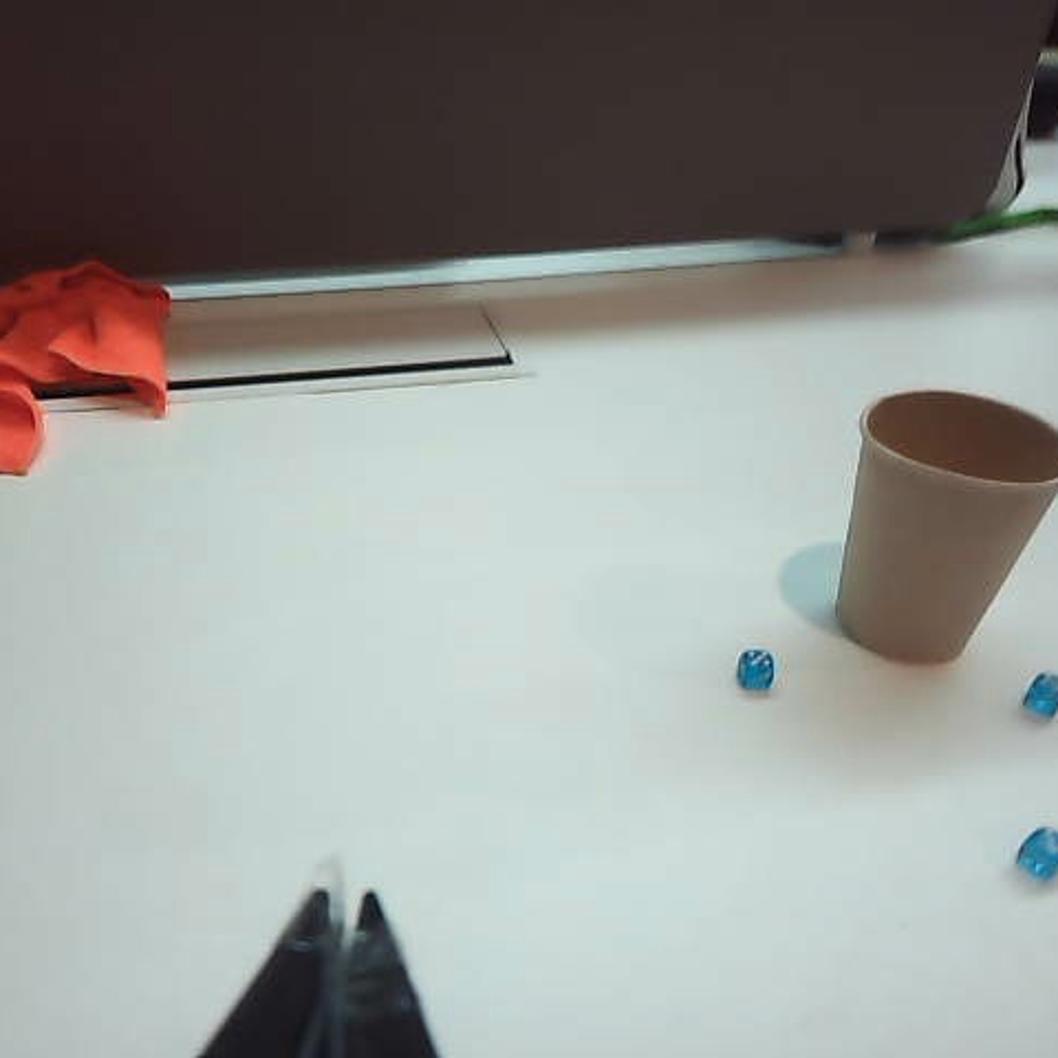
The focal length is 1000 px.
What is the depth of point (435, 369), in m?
0.626
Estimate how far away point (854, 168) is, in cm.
73.2
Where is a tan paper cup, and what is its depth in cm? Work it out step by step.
Position in the image: (907, 583)
Opposite edges: (940, 660), (975, 398)
Size in pixels = √((975 − 940)² + (660 − 398)²) = 264 px
True size ≈ 10.7 cm
Distance = focal length × true size / size in pixels = 1000 × 10.7 / 264 = 40.5 cm
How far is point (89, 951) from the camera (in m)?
0.305
